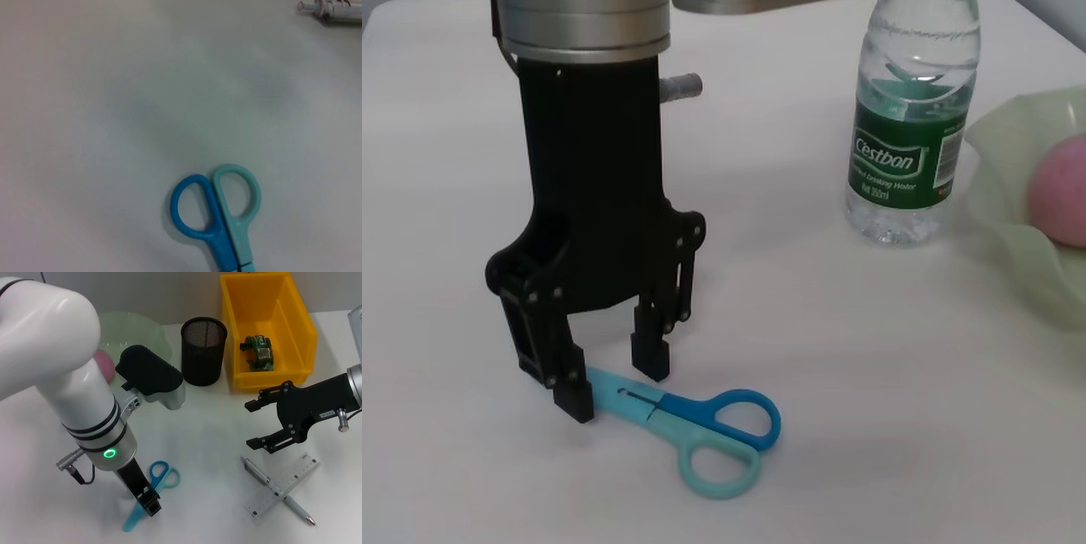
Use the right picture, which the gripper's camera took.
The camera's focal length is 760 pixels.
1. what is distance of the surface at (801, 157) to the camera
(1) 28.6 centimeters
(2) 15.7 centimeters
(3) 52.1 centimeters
3
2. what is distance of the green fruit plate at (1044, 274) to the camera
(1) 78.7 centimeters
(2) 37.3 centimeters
2
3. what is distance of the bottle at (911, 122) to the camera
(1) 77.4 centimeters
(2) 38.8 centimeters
2
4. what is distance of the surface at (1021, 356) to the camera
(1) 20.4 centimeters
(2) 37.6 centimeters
2
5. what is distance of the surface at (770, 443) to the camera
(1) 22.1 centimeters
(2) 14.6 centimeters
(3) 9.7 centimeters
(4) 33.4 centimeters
4
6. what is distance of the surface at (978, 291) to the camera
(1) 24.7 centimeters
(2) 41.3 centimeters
2
